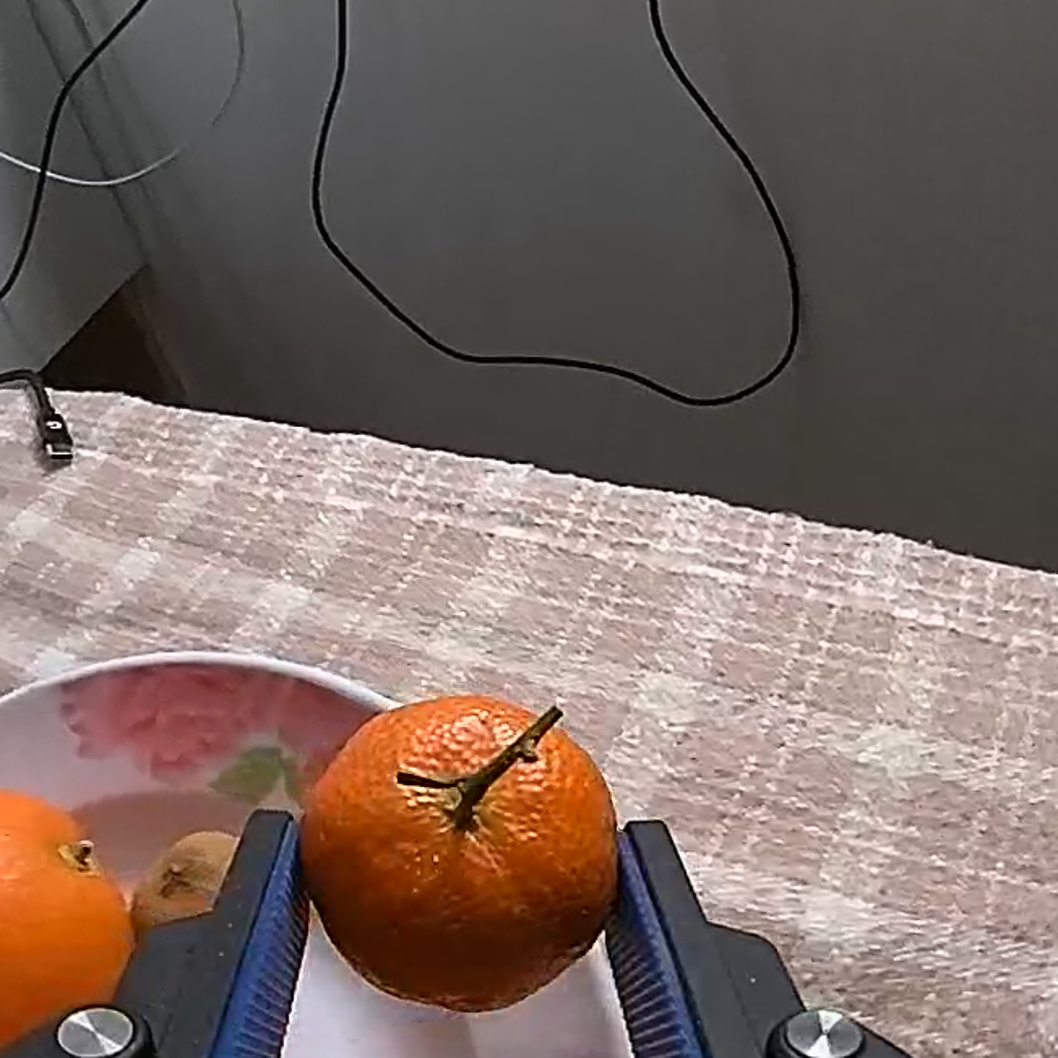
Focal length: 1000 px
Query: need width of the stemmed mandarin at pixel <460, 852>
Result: 3.5 centimetres
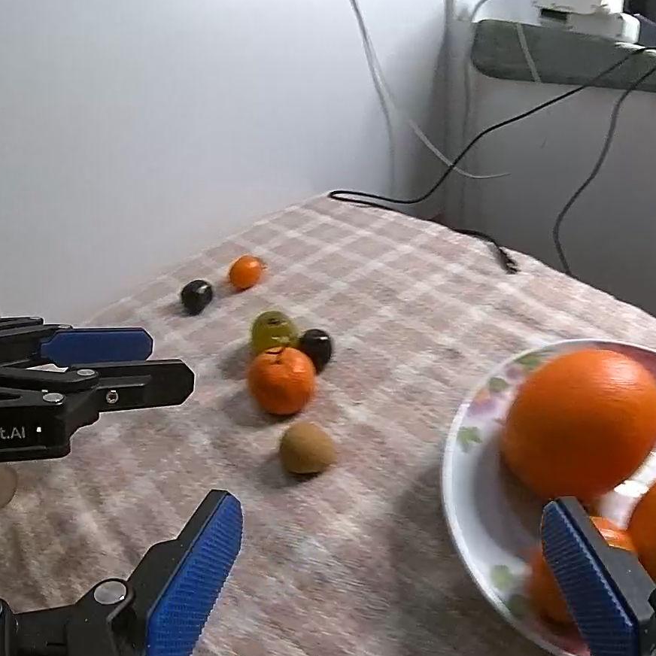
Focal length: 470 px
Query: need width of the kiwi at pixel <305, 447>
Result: 2.8 centimetres
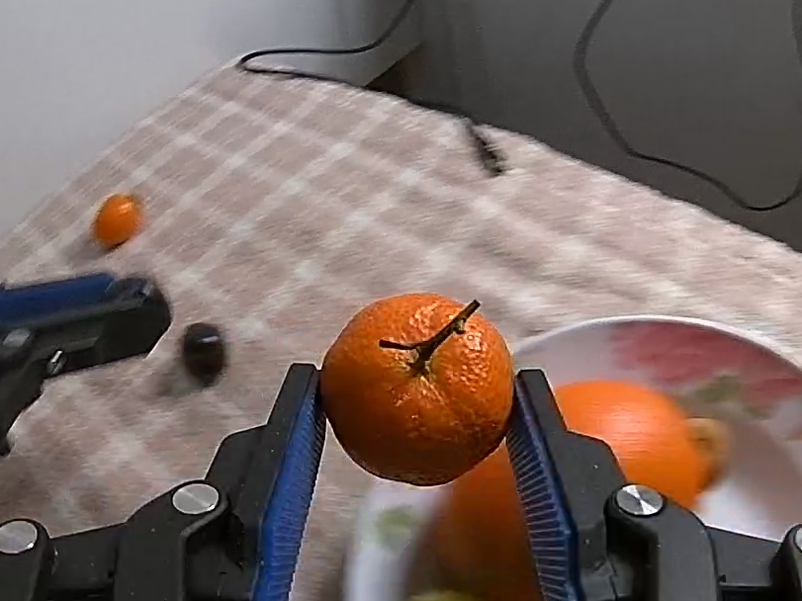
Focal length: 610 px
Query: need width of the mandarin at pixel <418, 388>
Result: 3.5 centimetres
